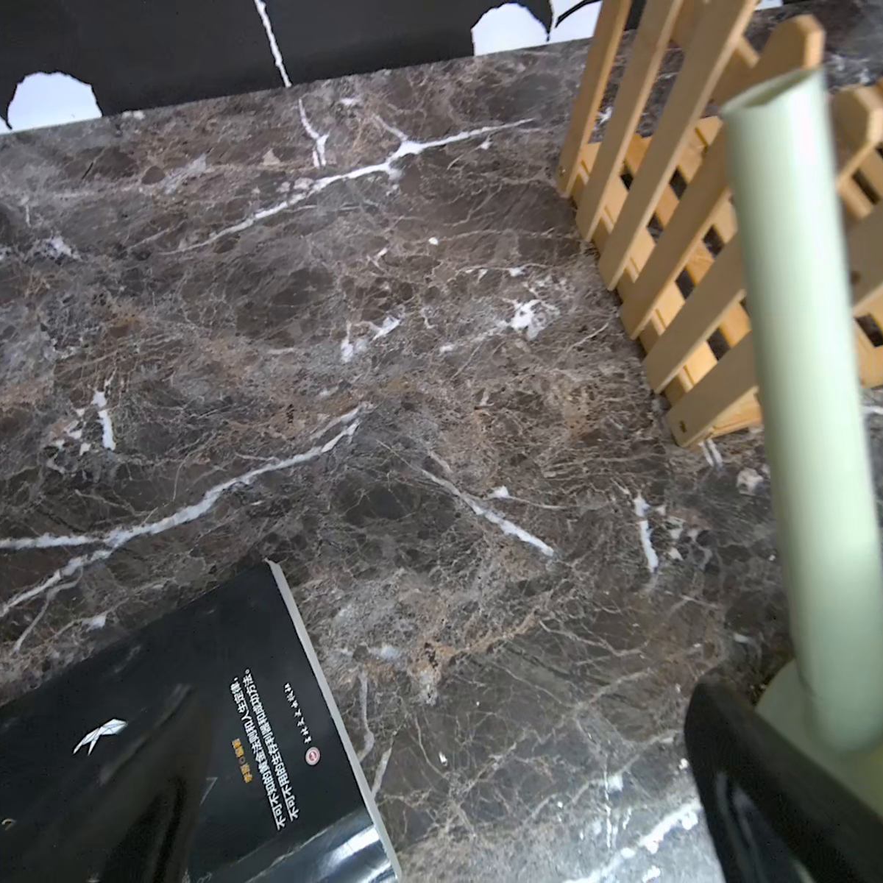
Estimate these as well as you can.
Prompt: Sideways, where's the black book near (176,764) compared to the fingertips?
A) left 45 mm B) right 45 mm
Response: A) left 45 mm

